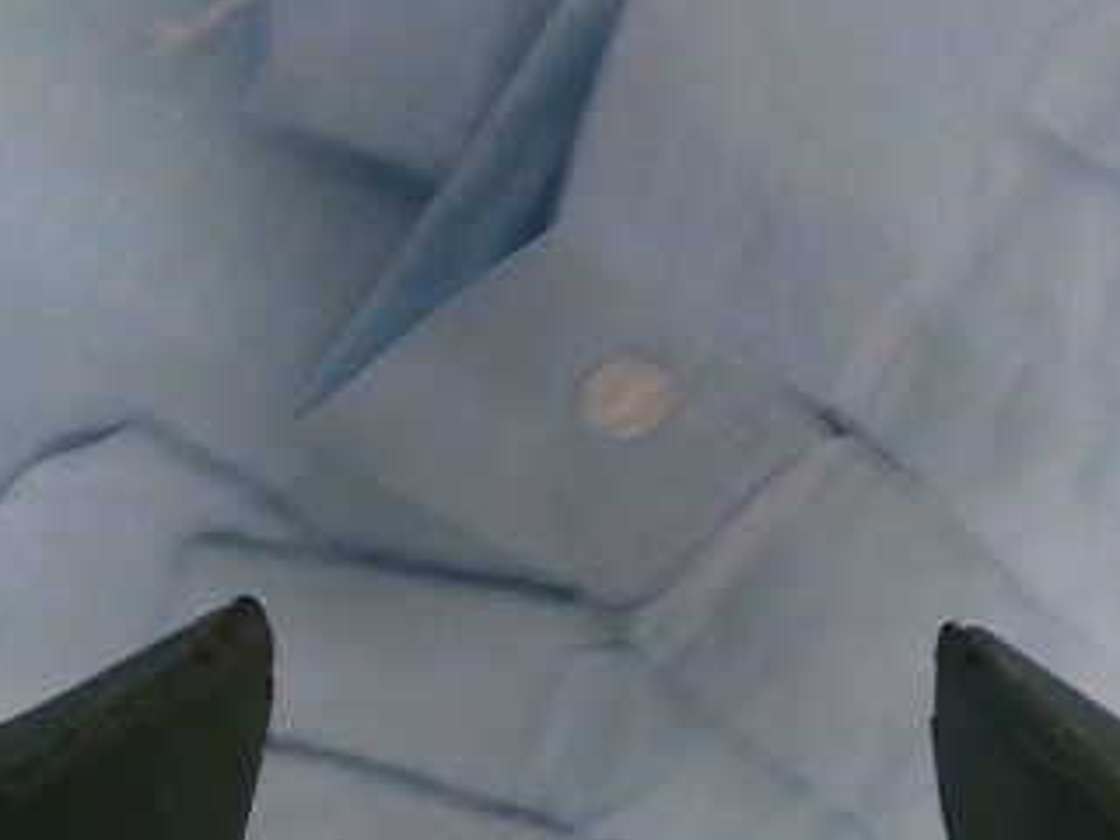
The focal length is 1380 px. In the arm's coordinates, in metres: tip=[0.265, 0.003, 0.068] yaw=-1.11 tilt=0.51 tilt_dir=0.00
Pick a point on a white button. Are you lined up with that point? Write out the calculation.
White button: at (631, 393)
Where the gripper would land: (524, 452)
Error right in the image ~ 0.016 m
Error up in the image ~ 0.008 m
Image right, in the arm's axes = (cos(yaw), sin(yaw)) = (cos(-1.11), sin(-1.11)) = (0.445, -0.896)
Image up, in the arm's axes = (-sin(yaw), cos(yaw)) = (0.896, 0.445)
Move = error right * image right + error up * image up = 0.016 * (0.445, -0.896) + 0.008 * (0.896, 0.445) = (0.014, -0.011) m
Target = tip + move = (0.265, 0.003) + (0.014, -0.011) = (0.279, -0.008) m
Distance to move = sqrt(0.014**2 + (-0.011)**2) = 0.018 m
Lined up (within 0.02 m)? 0.018 < 0.02, so yes
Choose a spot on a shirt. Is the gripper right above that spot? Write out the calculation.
Shirt: at (1114, 337)
Where the gripper would land: (524, 452)
Error right in the image ~ 0.091 m
Error up in the image ~ 0.012 m
Image right, in the arm's axes = (cos(yaw), sin(yaw)) = (cos(-1.11), sin(-1.11)) = (0.445, -0.896)
Image up, in the arm's axes = (-sin(yaw), cos(yaw)) = (0.896, 0.445)
Move = error right * image right + error up * image up = 0.091 * (0.445, -0.896) + 0.012 * (0.896, 0.445) = (0.051, -0.076) m
Target = tip + move = (0.265, 0.003) + (0.051, -0.076) = (0.316, -0.073) m
Distance to move = sqrt(0.051**2 + (-0.076)**2) = 0.092 m
Lined up (within 0.02 m)? 0.092 >= 0.02, so no
